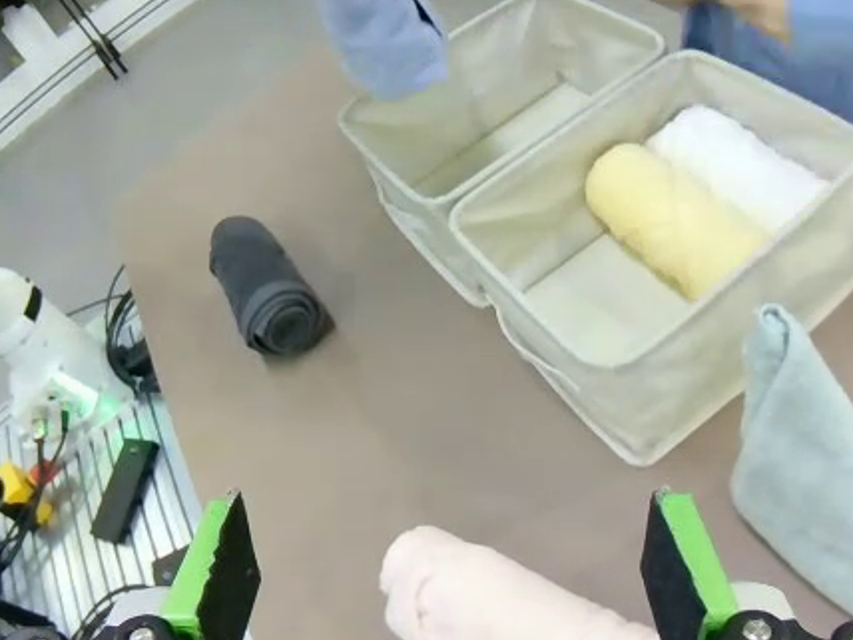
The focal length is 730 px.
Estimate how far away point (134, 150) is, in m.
3.10
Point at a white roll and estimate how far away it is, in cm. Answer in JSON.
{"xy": [708, 144], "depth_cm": 59.4}
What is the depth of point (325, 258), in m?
0.81
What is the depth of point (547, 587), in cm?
45.9
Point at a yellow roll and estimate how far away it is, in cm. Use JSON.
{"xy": [668, 220], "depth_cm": 57.0}
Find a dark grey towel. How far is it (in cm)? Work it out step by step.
Position in the image: (284, 320)
Endpoints: (232, 308), (294, 265)
Span in the image = √((294 - 232)² + (308 - 265)²) = 75 px
Physical span ≈ 7.7 cm
Depth = focal length × physical span / span in the image = 730 × 7.7 / 75 = 74.9 cm
